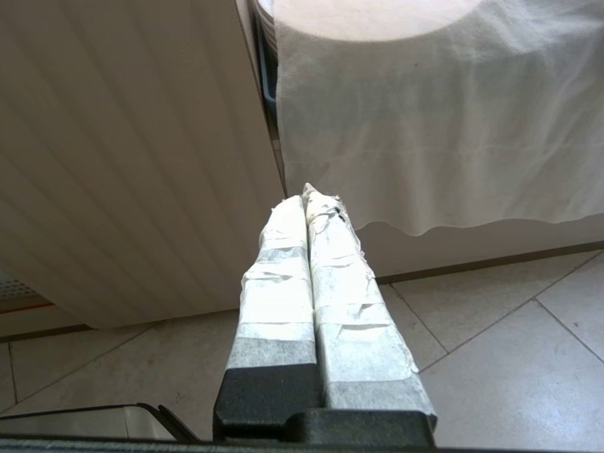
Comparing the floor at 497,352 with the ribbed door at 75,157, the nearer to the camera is the ribbed door.
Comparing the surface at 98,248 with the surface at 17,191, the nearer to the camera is the surface at 17,191.
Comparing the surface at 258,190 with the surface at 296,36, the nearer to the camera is the surface at 296,36.
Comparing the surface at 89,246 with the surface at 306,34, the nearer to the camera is the surface at 306,34.
